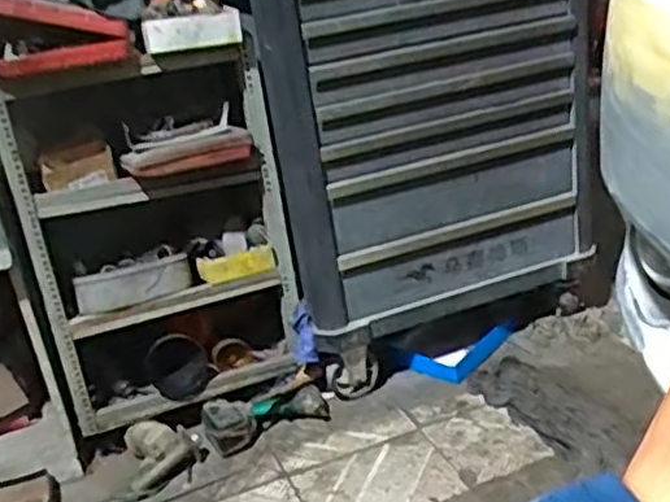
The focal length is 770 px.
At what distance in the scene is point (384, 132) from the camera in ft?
5.72

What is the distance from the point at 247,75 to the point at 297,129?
17.2 centimetres

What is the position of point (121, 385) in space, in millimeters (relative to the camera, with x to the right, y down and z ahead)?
(-519, 328, 1880)

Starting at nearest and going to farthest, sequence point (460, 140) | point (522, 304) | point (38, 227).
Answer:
point (38, 227), point (460, 140), point (522, 304)

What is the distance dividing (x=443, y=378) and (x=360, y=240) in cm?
45.3

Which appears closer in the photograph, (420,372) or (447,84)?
(447,84)

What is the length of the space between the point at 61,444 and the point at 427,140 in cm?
111.5

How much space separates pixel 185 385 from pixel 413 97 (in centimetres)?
88.5

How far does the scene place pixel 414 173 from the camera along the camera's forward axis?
5.918ft

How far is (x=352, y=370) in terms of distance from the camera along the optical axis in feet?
6.24

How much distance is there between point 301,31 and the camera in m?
1.58

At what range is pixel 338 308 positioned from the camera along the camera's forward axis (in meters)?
1.87

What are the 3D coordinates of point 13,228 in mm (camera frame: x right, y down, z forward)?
(-683, -47, 1648)

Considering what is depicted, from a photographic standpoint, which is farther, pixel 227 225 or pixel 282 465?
pixel 227 225

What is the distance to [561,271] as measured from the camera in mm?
2038

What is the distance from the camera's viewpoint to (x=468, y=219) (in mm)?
1912

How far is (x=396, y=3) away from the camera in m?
1.61

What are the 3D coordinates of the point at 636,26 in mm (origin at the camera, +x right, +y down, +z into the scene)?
(204, -152, 520)

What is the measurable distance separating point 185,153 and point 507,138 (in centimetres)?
76.8

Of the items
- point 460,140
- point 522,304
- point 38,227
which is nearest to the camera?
point 38,227

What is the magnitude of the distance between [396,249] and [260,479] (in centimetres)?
60.9

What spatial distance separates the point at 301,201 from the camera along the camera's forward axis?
177.5cm
